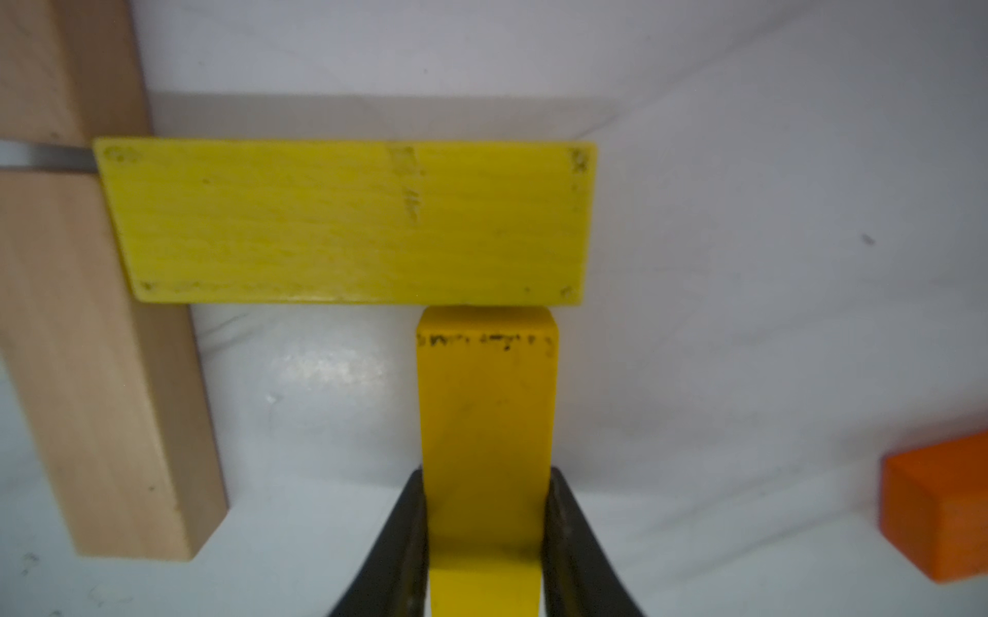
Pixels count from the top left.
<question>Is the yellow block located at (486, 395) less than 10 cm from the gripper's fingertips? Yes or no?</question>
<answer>yes</answer>
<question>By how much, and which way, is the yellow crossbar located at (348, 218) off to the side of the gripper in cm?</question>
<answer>left by 2.5</answer>
